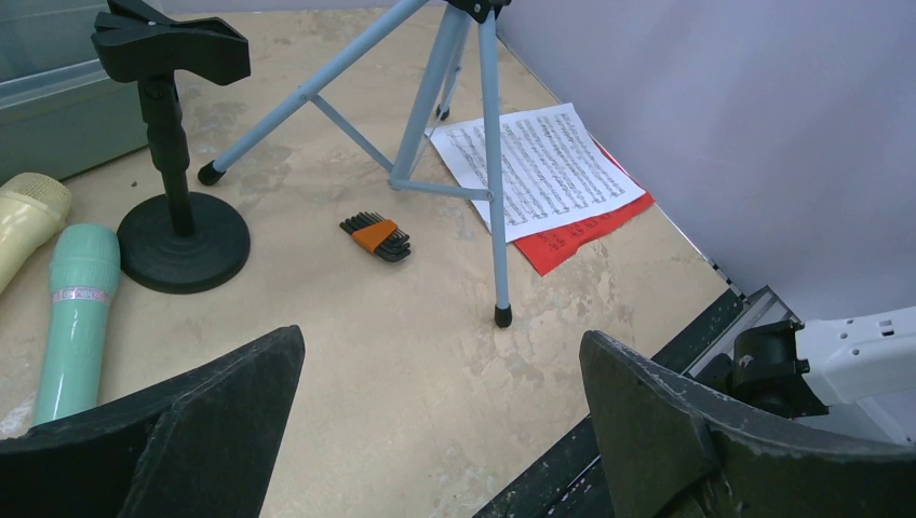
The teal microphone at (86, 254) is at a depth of thirty-six centimetres.
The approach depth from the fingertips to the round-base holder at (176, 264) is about nineteen centimetres.
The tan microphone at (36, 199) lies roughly forty-one centimetres from the fingertips.
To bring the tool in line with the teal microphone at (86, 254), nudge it left.
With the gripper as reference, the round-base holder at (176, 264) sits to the left.
